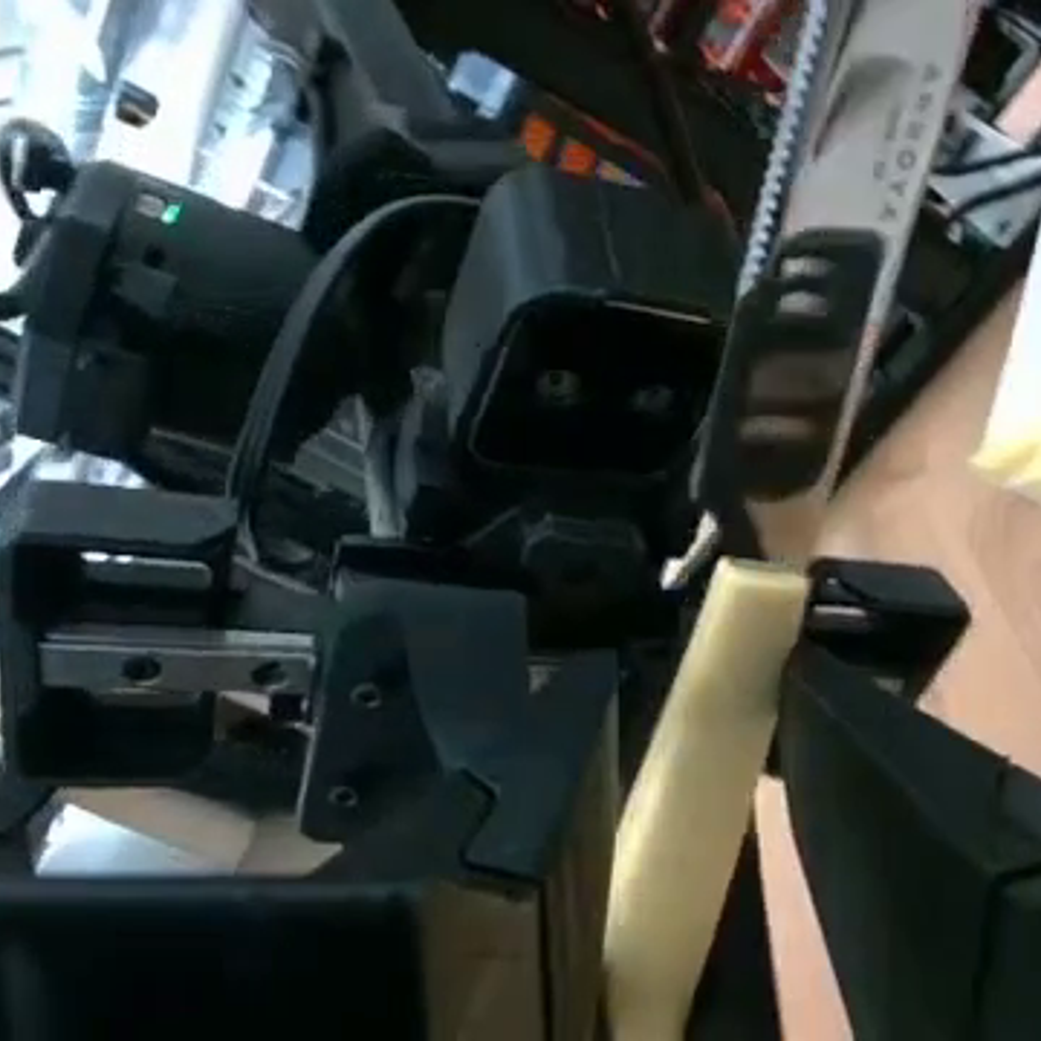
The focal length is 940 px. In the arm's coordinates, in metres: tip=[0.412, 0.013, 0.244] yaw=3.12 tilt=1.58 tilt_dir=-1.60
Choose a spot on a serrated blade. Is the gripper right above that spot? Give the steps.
Serrated blade: pixel (842, 200)
Going straight down, the gripper lands: right of the picture
Gap right in the picture: about 0.052 m (as if seen from straight overhead; perspective puts the point's pixel left of the landing spot)
Gap up in the picture: about -0.003 m
Picture right, in the arm's axes = (cos(yaw), sin(yaw)) = (cos(3.12), sin(3.12)) = (-1.000, 0.022)
Picture up, in the arm's axes = (-sin(yaw), cos(yaw)) = (-0.022, -1.000)
Move = gap right * picture right + gap up * picture up = 0.052 * (-1.000, 0.022) + (-0.003) * (-0.022, -1.000) = (-0.052, 0.004) m
New position = tip + move = (0.412, 0.013) + (-0.052, 0.004) = (0.360, 0.017) m
Length of the move = sqrt((-0.052)^2 + 0.004^2) = 0.052 m
Lined up (within 0.02 m)? 0.052 >= 0.02, so no
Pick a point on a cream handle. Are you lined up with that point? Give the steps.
Cream handle: pixel (678, 825)
Going straight down, the gripper lands: right of the picture
Gap right in the picture: about -0.011 m
Gap up in the picture: about -0.010 m
Picture right, in the arm's axes = (cos(yaw), sin(yaw)) = (cos(3.12), sin(3.12)) = (-1.000, 0.022)
Picture up, in the arm's axes = (-sin(yaw), cos(yaw)) = (-0.022, -1.000)
Move = gap right * picture right + gap up * picture up = -0.011 * (-1.000, 0.022) + (-0.010) * (-0.022, -1.000) = (0.011, 0.010) m
New position = tip + move = (0.412, 0.013) + (0.011, 0.010) = (0.423, 0.023) m
Length of the move = sqrt(0.011^2 + 0.010^2) = 0.015 m
Lined up (within 0.02 m)? 0.015 < 0.02, so yes
